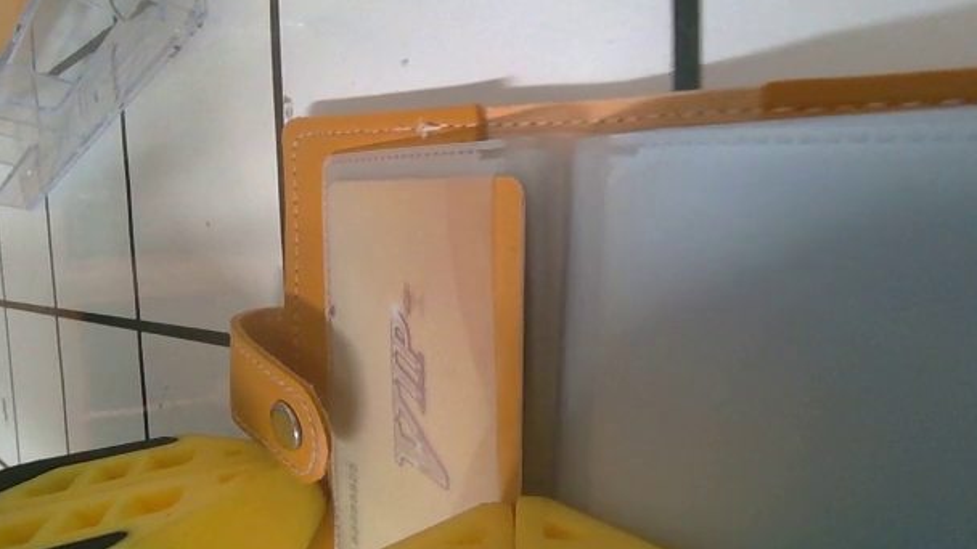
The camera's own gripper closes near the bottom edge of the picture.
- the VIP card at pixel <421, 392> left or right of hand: left
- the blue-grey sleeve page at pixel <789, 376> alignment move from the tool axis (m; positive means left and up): -0.03, +0.04
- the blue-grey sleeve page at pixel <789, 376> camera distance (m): 0.07
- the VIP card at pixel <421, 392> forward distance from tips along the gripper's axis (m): 0.02
